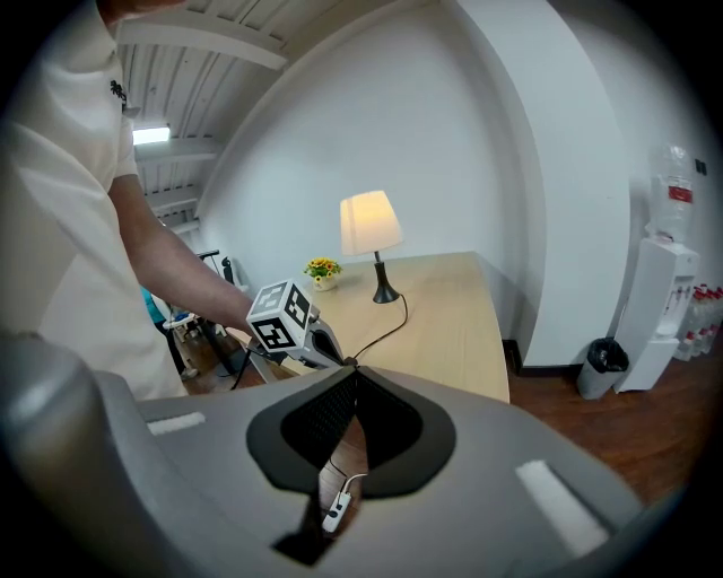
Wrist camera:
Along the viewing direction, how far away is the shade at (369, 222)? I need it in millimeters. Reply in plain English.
The shade at (369, 222) appears at a camera distance of 455mm.
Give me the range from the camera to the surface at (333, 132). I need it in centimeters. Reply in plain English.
The surface at (333, 132) has a depth from the camera of 96cm.
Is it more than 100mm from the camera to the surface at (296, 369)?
yes
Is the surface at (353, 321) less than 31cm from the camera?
no
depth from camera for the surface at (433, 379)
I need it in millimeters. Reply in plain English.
Measured from the camera, the surface at (433, 379) is 254mm away.
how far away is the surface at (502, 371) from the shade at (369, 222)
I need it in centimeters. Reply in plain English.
In the real scene, the shade at (369, 222) and the surface at (502, 371) are separated by 45cm, point to point.
